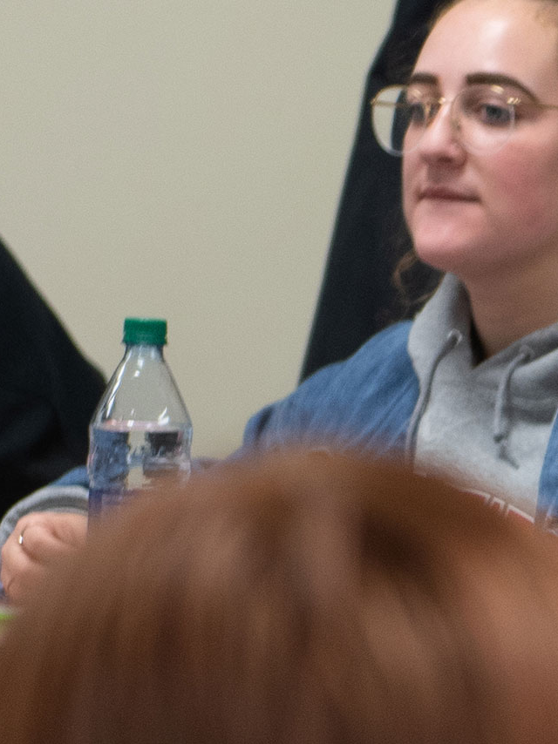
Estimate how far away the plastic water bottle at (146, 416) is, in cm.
421.6
